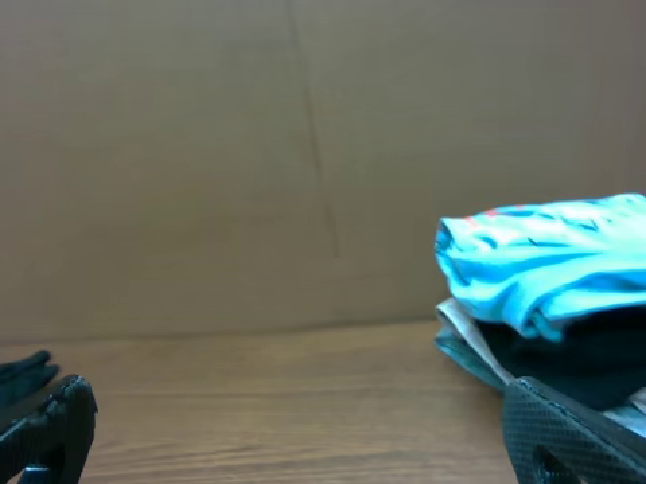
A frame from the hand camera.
> The black garment at 629,344 closer than 6 inches to the fingertips? Answer yes or no.
no
